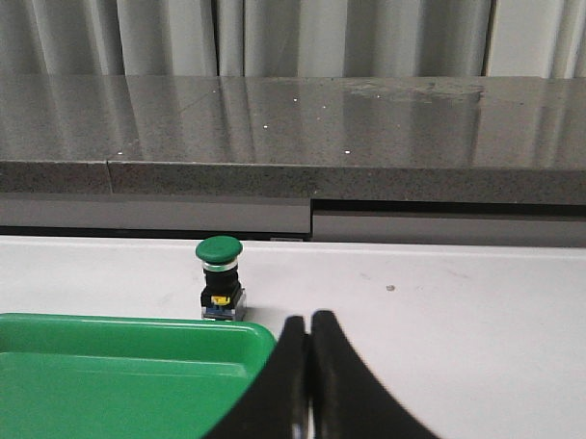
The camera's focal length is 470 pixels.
Prompt: The green cap located at (219, 249) is the destination. Which way should the green tray located at (97, 389) be pushed: left or right?
Response: right

Prompt: Taking the green tray located at (97, 389) as the starting point, is the green cap located at (219, 249) up or down in the frame?
Response: up

Prompt: Moving the gripper 8 centimetres ahead, are its fingertips left short of the green tray located at (97, 389)?
Response: Yes

